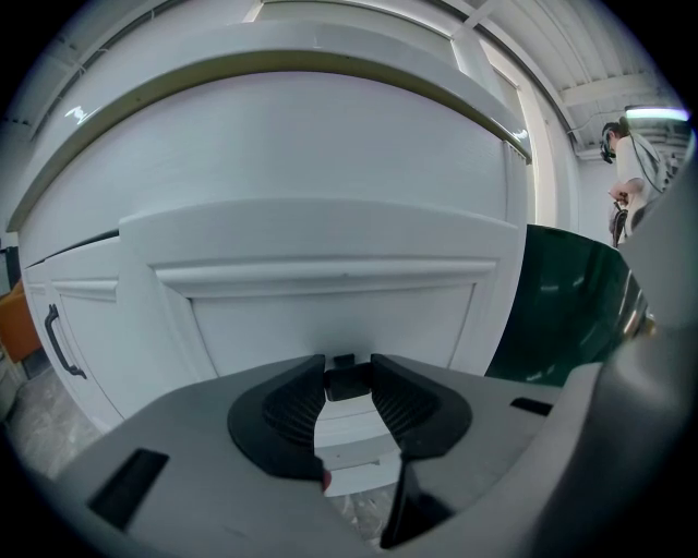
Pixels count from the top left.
From the viewpoint of this photo, the spot at <349, 144> is 0.079 m away.
From the viewpoint of this photo, the spot at <410, 130> is 0.079 m away.
From the viewpoint of this photo, the spot at <360, 138> is 0.079 m away.
From the viewpoint of this photo, the spot at <303, 209> is 0.087 m away.
